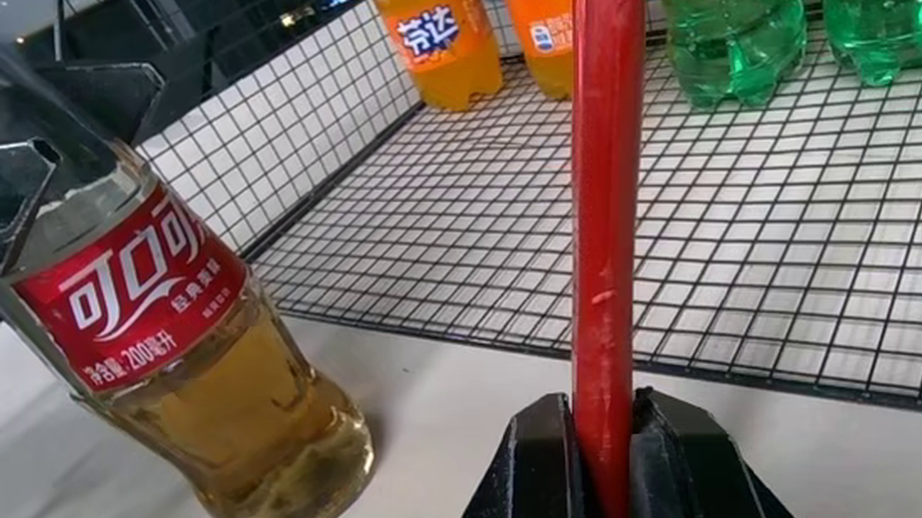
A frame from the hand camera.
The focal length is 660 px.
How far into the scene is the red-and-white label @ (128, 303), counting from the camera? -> The depth is 159 millimeters.
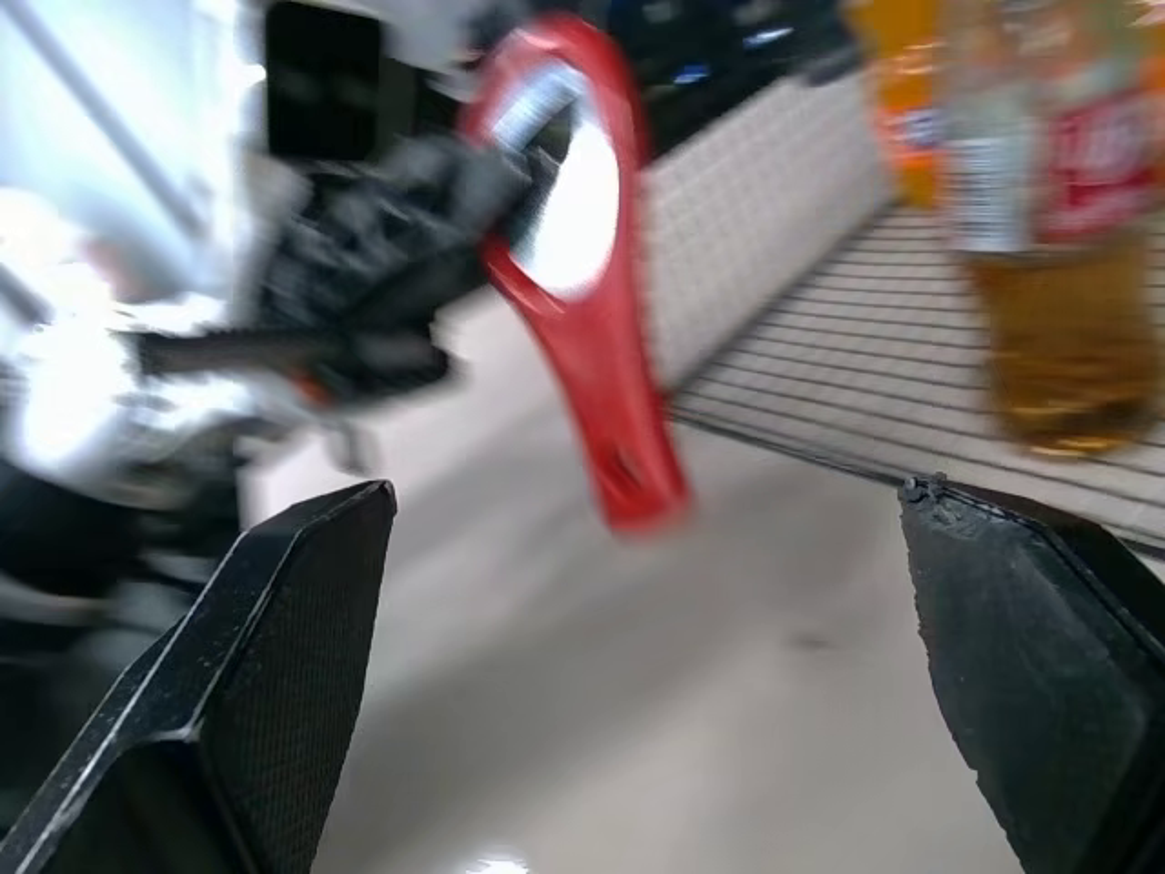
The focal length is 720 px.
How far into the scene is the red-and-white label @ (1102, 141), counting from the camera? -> The depth is 176 millimeters.
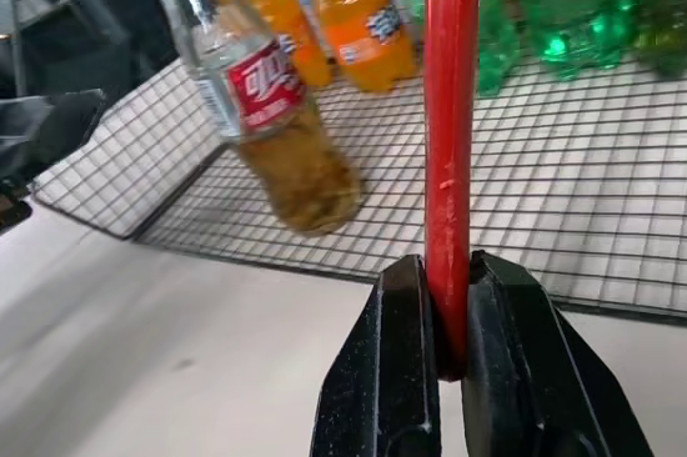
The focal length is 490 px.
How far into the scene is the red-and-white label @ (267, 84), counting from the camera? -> The depth is 248 millimeters.
